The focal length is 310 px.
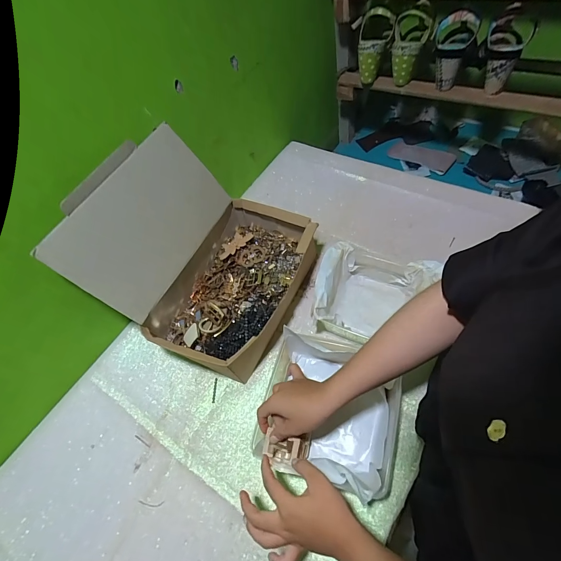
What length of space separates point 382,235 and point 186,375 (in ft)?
1.639

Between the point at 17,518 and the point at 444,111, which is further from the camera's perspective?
the point at 444,111

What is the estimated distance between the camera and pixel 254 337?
505mm

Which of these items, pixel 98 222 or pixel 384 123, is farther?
pixel 384 123

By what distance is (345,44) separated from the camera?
31.21 inches

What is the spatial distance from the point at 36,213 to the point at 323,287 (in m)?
0.507

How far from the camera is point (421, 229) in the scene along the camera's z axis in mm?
676

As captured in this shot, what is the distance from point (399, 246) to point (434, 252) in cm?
6.9

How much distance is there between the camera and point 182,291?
636 mm

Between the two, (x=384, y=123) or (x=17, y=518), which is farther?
(x=384, y=123)

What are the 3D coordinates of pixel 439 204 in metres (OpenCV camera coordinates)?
(0.352, -0.168, 0.691)

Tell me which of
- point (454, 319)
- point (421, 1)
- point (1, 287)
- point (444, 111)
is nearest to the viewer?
point (454, 319)

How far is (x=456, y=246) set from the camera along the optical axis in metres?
0.635

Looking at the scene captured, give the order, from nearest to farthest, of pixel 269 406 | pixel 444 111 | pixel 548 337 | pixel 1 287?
pixel 548 337
pixel 269 406
pixel 1 287
pixel 444 111

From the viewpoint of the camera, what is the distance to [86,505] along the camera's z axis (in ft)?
1.679

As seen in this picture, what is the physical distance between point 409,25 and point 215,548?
103.3 centimetres

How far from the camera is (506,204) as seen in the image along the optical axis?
25.63 inches

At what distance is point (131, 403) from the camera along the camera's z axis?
1.926 ft

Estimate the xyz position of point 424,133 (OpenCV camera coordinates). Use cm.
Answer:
(46.5, -47.5, 101.0)

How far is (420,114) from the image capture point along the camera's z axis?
3.385 feet

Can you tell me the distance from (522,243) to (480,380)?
0.119 meters

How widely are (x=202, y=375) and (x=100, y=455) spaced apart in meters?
0.217

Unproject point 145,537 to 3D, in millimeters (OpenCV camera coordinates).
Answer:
(-205, 391, 475)
